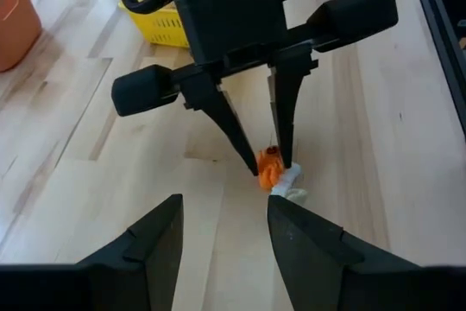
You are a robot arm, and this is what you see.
I need the distance between the fingertips and the yellow bin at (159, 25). Give it in cm. Reply in plain English.
The gap between the jaw tips and the yellow bin is about 28.3 cm.
